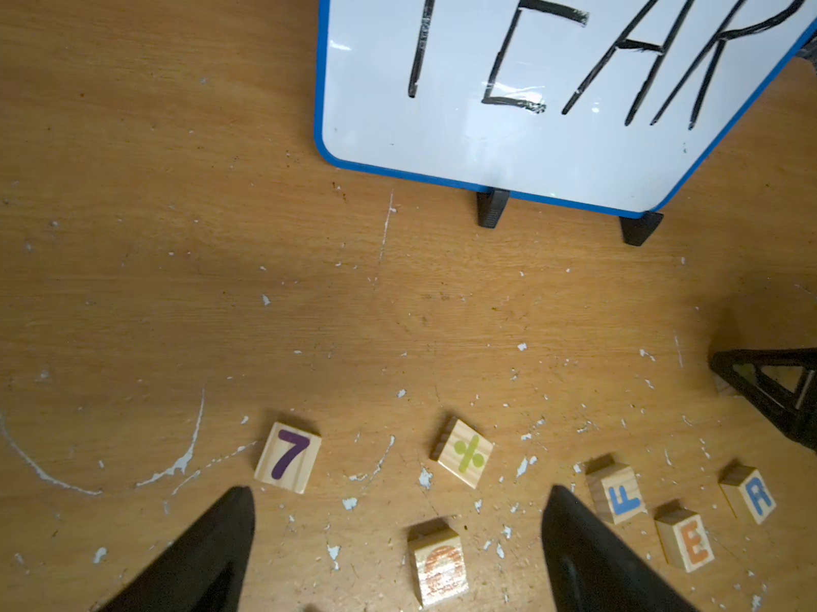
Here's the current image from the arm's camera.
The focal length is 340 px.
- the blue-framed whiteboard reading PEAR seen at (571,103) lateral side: Right
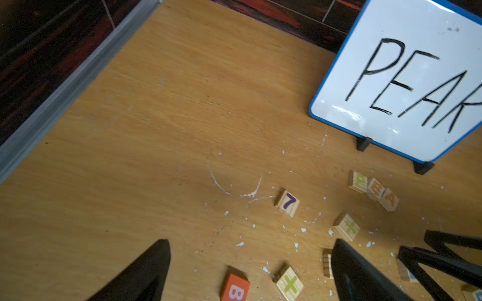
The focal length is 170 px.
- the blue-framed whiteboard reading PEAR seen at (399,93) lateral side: Right
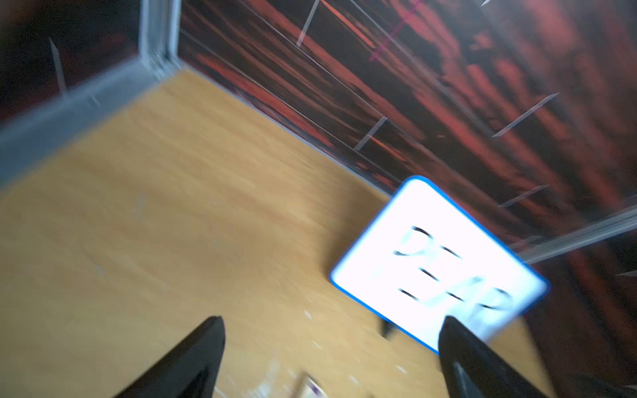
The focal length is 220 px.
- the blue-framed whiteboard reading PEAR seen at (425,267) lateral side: Right
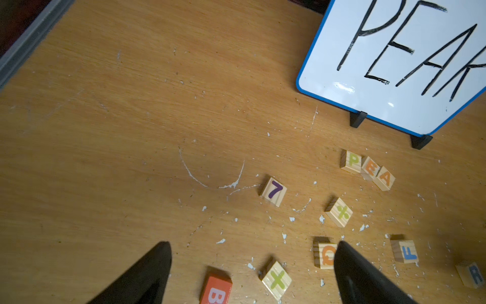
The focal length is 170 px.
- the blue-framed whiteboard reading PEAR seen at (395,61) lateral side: Right
